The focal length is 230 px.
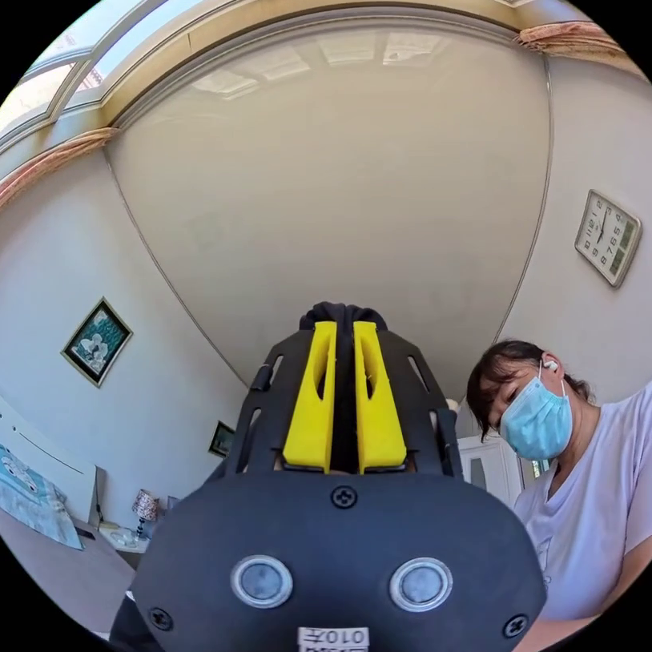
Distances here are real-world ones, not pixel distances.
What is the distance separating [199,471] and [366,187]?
3611 millimetres

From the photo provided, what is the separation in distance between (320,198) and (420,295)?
48.91 inches

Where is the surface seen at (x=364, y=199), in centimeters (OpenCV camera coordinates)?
(27.7, -93.3, 150.3)

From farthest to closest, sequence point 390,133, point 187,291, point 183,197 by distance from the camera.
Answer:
1. point 187,291
2. point 183,197
3. point 390,133

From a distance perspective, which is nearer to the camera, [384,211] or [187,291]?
[384,211]

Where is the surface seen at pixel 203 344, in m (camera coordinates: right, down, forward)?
(-1.684, 0.248, 2.847)

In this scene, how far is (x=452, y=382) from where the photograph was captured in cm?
294.0

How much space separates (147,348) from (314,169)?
235.1 centimetres

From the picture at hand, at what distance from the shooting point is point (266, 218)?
1.687 meters

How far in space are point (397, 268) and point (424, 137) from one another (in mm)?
1077

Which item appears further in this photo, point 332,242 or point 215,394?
point 215,394

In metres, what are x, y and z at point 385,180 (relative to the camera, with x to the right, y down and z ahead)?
(0.420, -1.038, 1.379)

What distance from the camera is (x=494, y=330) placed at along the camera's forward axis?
7.172 feet

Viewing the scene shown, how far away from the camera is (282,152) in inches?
51.70

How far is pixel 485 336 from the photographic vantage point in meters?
2.262

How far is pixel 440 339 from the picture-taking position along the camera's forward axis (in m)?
2.359

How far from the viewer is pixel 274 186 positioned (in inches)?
58.94

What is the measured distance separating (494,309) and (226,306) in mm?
2971

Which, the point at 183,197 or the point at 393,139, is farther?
the point at 183,197

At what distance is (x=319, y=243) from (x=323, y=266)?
0.212 meters

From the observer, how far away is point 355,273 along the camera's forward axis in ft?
6.377

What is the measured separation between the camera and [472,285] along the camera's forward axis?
6.055ft

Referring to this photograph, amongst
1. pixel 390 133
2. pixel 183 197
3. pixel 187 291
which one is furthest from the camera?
pixel 187 291
